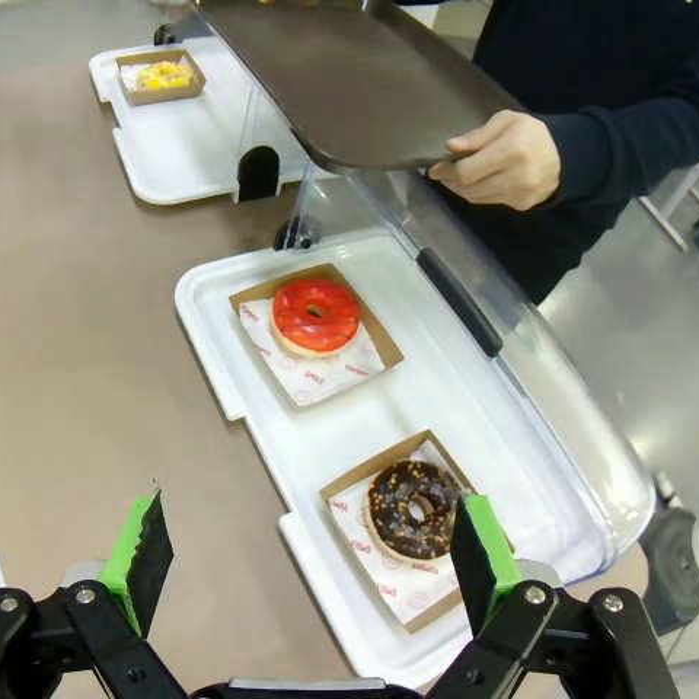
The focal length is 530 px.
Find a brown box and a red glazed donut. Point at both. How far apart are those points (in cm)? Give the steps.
Brown box: pixel (139, 98), depth ≈ 72.7 cm
Red glazed donut: pixel (316, 313), depth ≈ 53.1 cm
Gap across the image ≈ 44.9 cm
Depth gap = 72.7 - 53.1 = 19.6 cm
Distance = √(gap across the image² + depth gap²) = √(44.9² + 19.6²) = 49.0 cm
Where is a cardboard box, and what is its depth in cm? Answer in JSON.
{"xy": [407, 447], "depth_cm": 46.7}
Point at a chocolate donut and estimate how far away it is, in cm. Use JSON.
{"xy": [412, 532], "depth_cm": 42.3}
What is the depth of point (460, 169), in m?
0.396
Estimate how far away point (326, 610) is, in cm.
39.0
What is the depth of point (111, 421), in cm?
46.9
